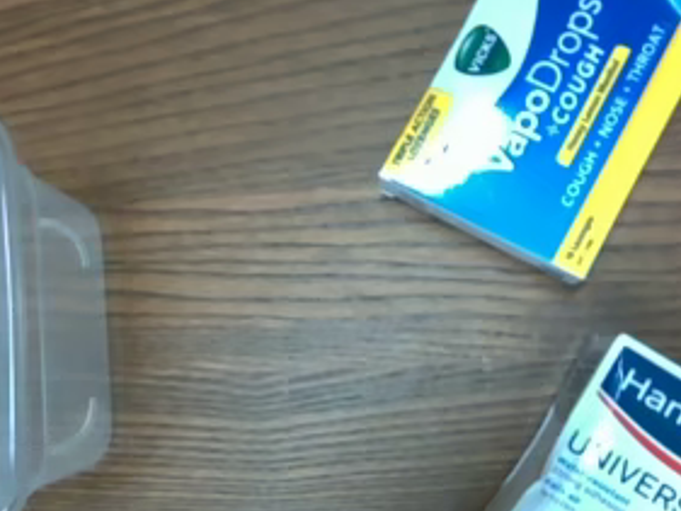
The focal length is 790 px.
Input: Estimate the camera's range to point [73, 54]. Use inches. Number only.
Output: 14
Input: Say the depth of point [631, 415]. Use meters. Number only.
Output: 0.26
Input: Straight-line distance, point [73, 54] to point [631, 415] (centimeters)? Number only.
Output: 27
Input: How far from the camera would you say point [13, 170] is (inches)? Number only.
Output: 9
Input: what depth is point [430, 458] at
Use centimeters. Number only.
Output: 30
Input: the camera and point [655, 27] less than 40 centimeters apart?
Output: yes
